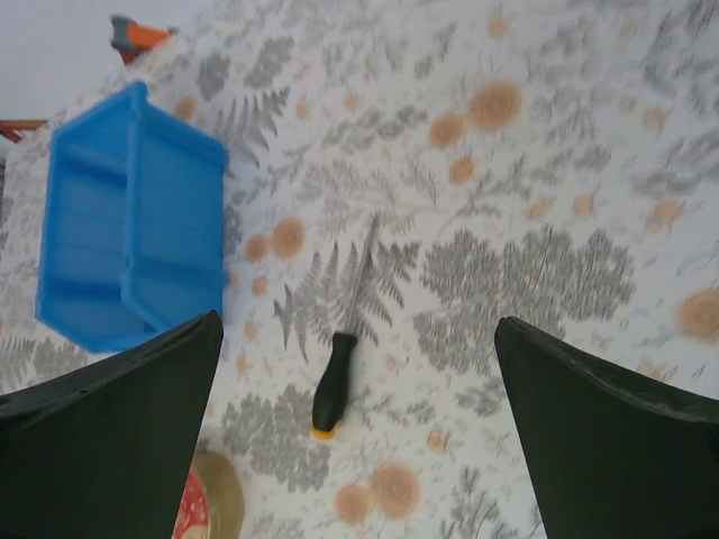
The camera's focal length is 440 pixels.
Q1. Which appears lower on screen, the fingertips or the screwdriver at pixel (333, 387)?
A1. the screwdriver at pixel (333, 387)

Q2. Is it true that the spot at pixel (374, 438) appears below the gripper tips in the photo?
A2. yes

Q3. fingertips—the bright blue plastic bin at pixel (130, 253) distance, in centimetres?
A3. 28.8 centimetres

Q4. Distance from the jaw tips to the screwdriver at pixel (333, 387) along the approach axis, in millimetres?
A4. 71 millimetres

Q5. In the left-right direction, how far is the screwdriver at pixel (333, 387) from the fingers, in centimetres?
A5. left 2.1 centimetres

